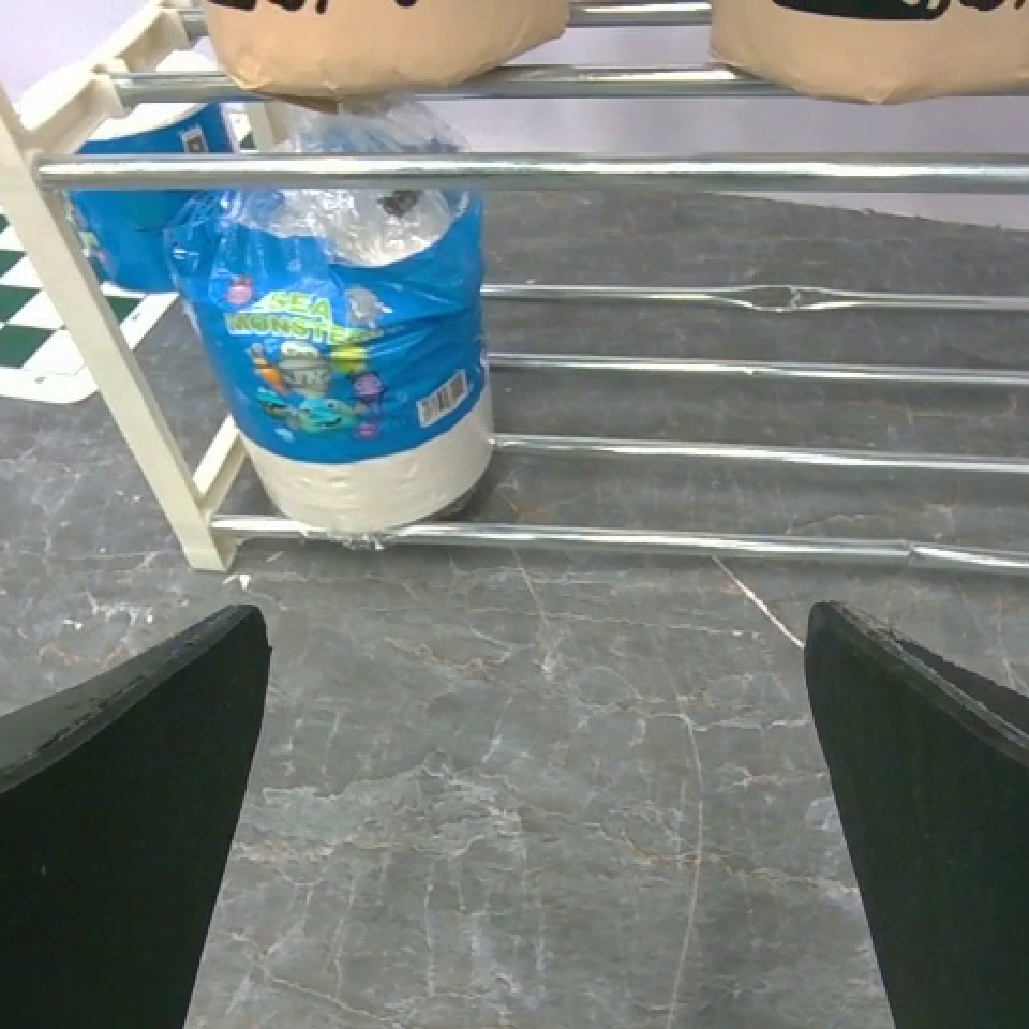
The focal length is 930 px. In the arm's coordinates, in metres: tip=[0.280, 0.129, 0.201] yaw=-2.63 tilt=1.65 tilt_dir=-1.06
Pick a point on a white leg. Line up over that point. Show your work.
White leg: at (110, 365)
Spot straight below the gripper: (584, 996)
Offset right in the image ≈ -0.158 m
Offset up in the image ≈ 0.174 m
Image right, in the arm's axes = (cos(yaw), sin(yaw)) = (cos(-2.63), sin(-2.63)) = (-0.872, -0.490)
Image up, in the arm's axes = (-sin(yaw), cos(yaw)) = (0.490, -0.872)
Move = offset right × image right + offset up × image up = -0.158 × (-0.872, -0.490) + 0.174 × (0.490, -0.872) = (0.223, -0.074) m
New position = tip + move = (0.280, 0.129) + (0.223, -0.074) = (0.503, 0.055) m
Length of the move = √(0.223² + (-0.074)²) = 0.235 m
Lined up before moving (within 0.02 m)? 0.235 ≥ 0.02, so no
